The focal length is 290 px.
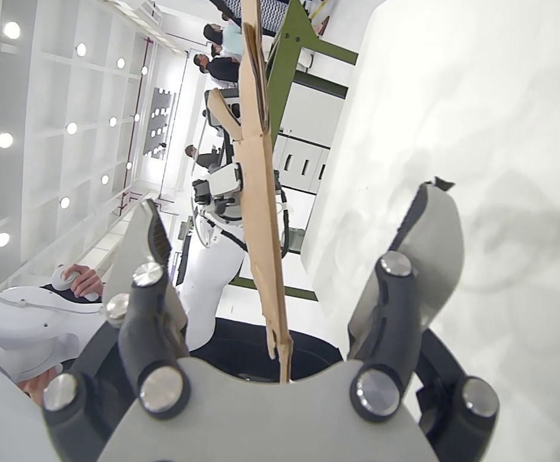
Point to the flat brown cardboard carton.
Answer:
(257, 223)

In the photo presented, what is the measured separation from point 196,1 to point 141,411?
5915 millimetres

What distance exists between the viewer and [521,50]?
22.7cm

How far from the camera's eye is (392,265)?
8.3 centimetres

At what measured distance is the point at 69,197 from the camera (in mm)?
4927

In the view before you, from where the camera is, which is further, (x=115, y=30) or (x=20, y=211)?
(x=115, y=30)

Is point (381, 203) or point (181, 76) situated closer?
point (381, 203)

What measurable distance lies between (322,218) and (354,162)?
0.167 metres

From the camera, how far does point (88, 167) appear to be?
5.240 meters

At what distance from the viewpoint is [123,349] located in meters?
0.071

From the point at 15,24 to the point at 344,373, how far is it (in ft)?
17.262

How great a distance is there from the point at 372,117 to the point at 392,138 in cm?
9.3

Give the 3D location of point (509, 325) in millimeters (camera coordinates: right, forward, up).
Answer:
(179, 225, -75)

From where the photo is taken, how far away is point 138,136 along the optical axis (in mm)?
5950

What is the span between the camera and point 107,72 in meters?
5.010

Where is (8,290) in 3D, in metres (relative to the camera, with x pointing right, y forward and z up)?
(-0.438, 0.456, -0.097)

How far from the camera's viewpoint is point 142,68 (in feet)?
18.804

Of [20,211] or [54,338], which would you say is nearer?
[54,338]
